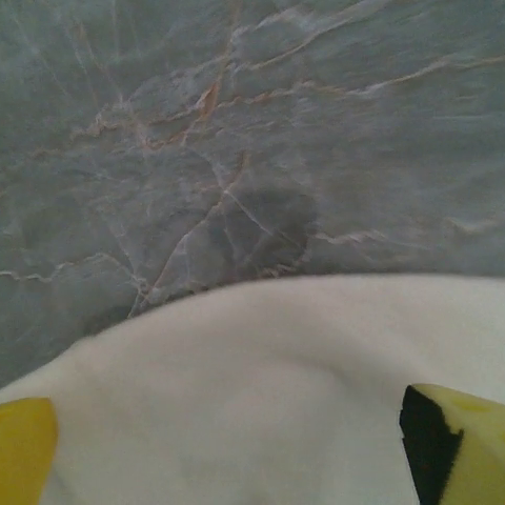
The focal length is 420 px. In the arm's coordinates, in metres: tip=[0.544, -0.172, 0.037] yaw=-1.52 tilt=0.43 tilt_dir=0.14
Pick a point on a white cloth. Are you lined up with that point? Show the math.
White cloth: pixel (255, 394)
Going straight down, the gripper lands at: (229, 382)
Offset right in the picture ~ 0.007 m
Offset up in the picture ~ -0.003 m
Picture right, in the arm's axes = (cos(yaw), sin(yaw)) = (cos(-1.52), sin(-1.52)) = (0.051, -0.999)
Picture up, in the arm's axes = (-sin(yaw), cos(yaw)) = (0.999, 0.051)
Move = offset right * picture right + offset up * picture up = 0.007 * (0.051, -0.999) + (-0.003) * (0.999, 0.051) = (-0.003, -0.007) m
Goal = tip + move = (0.544, -0.172) + (-0.003, -0.007) = (0.541, -0.179) m
Distance to move = sqrt((-0.003)**2 + (-0.007)**2) = 0.008 m
Lined up (within 0.02 m)? 0.008 < 0.02, so yes
